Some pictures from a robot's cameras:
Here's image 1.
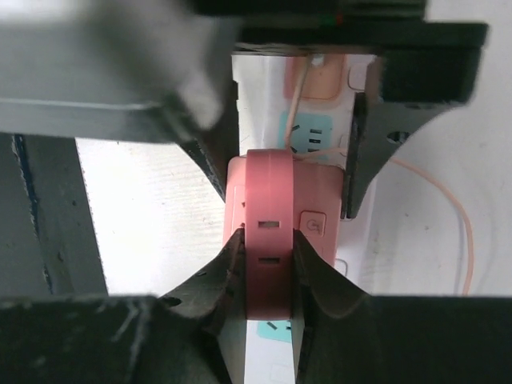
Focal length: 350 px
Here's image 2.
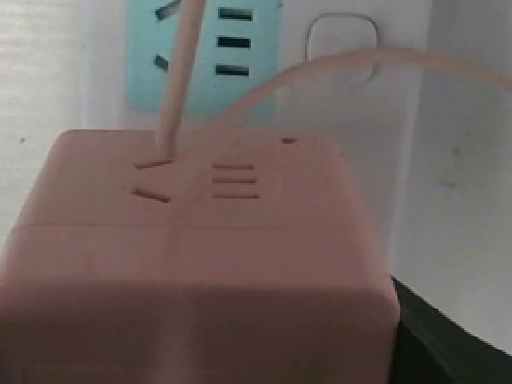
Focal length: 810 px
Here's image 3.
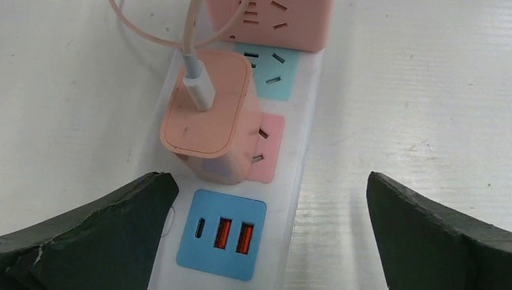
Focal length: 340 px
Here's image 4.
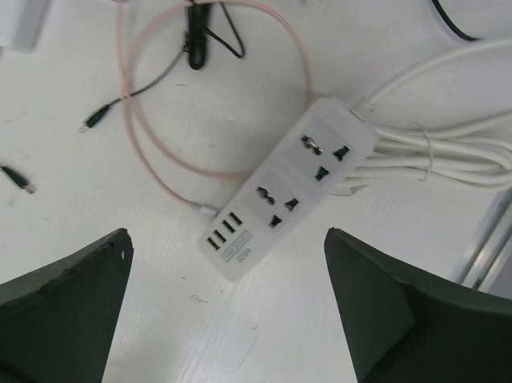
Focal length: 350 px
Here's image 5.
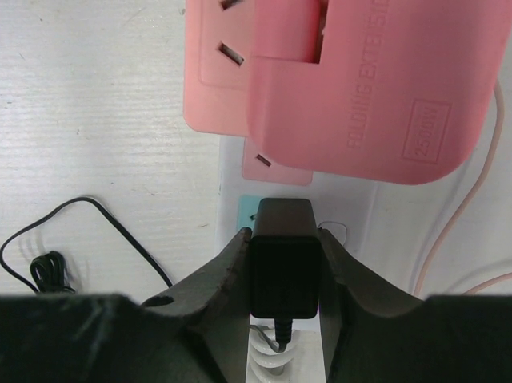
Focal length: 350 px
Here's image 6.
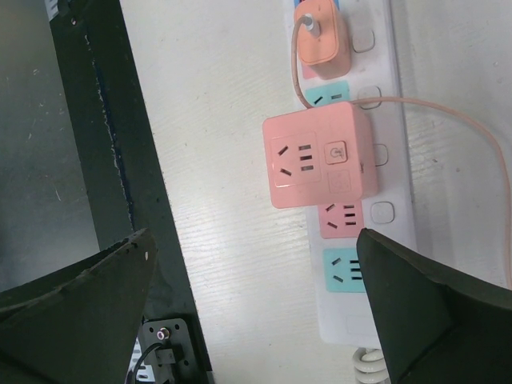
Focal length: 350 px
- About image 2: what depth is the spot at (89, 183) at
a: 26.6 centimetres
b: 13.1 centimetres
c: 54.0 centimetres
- b
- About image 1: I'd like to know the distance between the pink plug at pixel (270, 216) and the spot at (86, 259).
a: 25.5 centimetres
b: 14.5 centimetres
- a
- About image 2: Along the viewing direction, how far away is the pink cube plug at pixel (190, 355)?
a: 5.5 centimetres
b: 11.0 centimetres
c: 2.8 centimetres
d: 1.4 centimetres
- b
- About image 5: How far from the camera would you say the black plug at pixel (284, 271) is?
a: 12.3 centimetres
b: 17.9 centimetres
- a
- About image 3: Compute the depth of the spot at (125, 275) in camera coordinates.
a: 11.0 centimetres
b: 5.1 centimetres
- a
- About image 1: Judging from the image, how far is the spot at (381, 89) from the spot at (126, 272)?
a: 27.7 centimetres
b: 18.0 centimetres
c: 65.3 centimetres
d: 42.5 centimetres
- a
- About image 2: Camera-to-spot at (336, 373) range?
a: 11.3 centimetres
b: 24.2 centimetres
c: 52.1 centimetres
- a
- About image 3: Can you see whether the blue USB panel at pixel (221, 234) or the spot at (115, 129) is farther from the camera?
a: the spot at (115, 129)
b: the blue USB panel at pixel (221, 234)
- a
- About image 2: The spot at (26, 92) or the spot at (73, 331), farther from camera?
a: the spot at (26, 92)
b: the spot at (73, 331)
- a
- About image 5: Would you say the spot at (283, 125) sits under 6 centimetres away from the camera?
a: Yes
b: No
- b
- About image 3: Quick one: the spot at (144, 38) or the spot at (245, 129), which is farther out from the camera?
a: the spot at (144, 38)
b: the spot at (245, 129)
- a
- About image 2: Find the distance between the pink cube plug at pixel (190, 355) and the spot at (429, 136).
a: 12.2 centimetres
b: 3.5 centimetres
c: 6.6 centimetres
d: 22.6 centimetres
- a
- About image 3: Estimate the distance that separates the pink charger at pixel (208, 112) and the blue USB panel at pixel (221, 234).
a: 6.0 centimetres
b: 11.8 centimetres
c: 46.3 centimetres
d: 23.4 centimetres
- a
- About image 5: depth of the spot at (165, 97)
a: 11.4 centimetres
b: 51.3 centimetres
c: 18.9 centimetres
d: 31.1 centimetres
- c
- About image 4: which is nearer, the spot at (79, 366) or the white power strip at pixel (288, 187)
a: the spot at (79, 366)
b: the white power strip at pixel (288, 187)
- a
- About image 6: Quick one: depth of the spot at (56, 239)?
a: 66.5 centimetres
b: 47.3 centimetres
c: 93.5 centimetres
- b
